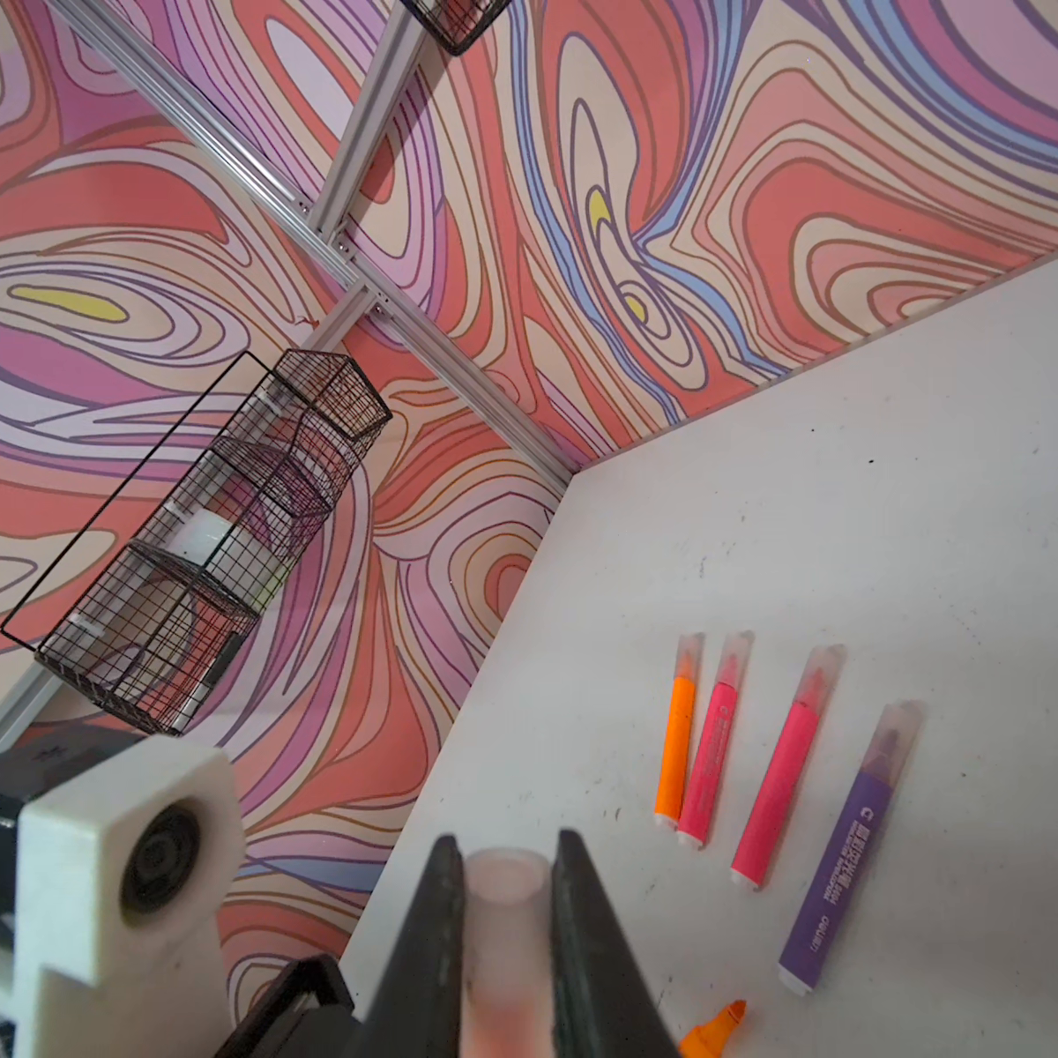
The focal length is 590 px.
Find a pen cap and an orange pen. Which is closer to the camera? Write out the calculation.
Pen cap: pixel (900, 718), depth: about 30.7 cm
Orange pen: pixel (671, 784), depth: about 38.8 cm
Comparison: 30.7 < 38.8
Closer: pen cap
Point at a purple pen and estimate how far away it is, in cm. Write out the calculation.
Position in the image: (860, 824)
Edge pixels: (791, 988), (911, 702)
Apparent size = sqrt((911 - 791)^2 + (988 - 702)^2) = 310 px
Actual size: about 14.4 cm
Depth = focal length * actual size / apparent size = 590 * 14.4 / 310 = 27.4 cm
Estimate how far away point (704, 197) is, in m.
0.535
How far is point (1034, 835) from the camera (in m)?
0.245
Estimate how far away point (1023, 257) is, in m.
0.453
